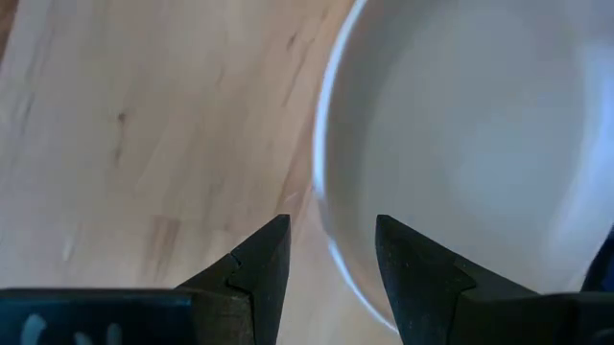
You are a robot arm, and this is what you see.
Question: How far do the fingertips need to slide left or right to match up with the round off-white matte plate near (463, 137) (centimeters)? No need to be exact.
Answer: 6 cm right.

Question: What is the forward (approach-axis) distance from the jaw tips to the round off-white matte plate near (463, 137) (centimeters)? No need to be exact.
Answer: 5 cm.

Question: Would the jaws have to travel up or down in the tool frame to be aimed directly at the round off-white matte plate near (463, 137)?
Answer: Up.

